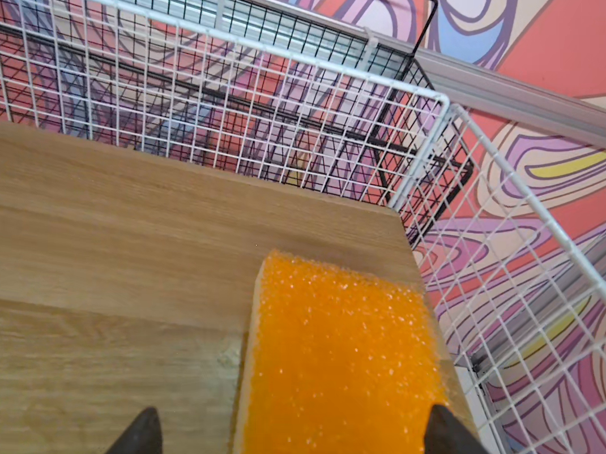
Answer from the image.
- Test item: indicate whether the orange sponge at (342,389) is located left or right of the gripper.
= right
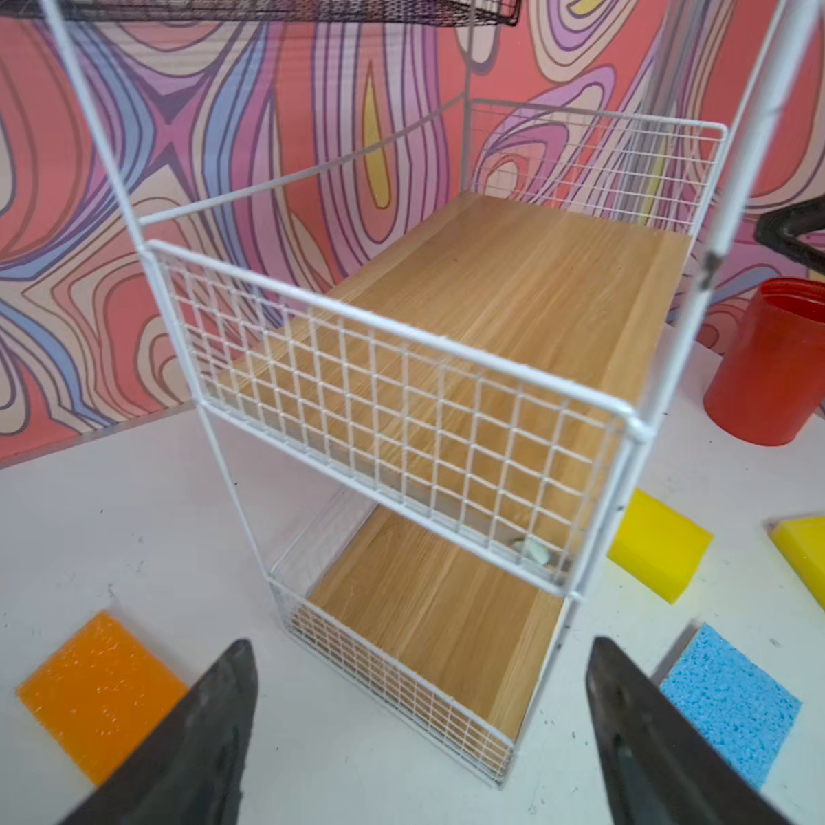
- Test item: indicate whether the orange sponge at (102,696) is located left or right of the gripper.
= left
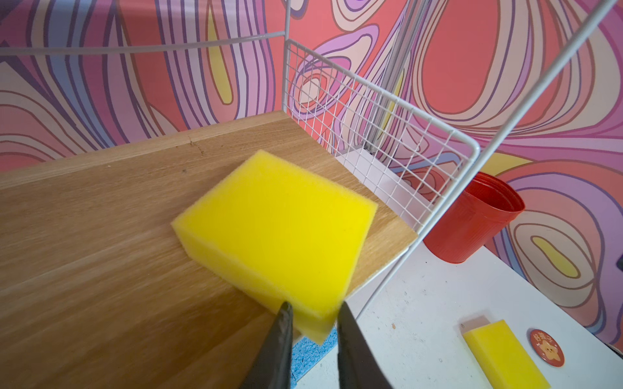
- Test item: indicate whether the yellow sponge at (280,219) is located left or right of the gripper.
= left
